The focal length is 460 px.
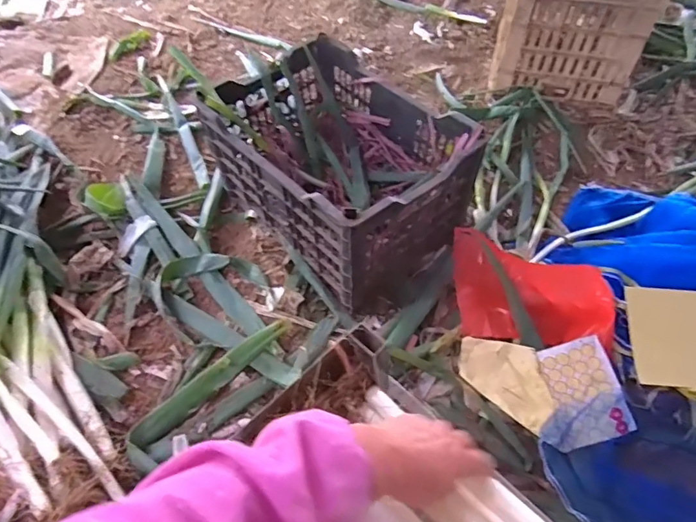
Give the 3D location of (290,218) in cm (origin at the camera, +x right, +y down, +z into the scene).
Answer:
(-10.6, -8.0, 86.0)

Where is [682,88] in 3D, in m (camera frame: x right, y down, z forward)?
(0.914, -0.470, 1.237)

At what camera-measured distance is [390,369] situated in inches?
30.13

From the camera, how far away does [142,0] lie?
5.413 ft

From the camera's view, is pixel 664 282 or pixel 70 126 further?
pixel 70 126

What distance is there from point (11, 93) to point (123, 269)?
2.329 feet

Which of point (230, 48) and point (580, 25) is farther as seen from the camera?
point (230, 48)

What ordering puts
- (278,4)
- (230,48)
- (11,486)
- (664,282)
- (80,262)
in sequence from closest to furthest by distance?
(11,486) → (664,282) → (80,262) → (230,48) → (278,4)

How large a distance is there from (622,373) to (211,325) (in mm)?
730

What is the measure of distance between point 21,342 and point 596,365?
94.4 centimetres

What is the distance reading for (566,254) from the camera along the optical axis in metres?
0.889

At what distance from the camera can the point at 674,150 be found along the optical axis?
1117 millimetres

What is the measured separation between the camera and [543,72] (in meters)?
1.180

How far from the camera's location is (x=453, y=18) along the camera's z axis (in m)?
1.524

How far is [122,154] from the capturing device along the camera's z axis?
115.9 centimetres

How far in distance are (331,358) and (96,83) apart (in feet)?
3.907

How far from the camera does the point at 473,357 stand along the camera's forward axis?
2.567 feet

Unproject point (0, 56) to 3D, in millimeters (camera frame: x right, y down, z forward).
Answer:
(-1001, -590, 1355)

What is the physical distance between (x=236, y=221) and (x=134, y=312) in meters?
0.306

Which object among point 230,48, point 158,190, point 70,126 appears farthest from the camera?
point 230,48

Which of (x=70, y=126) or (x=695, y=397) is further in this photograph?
(x=70, y=126)

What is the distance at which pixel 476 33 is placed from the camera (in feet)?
4.791

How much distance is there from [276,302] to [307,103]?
46.4 centimetres
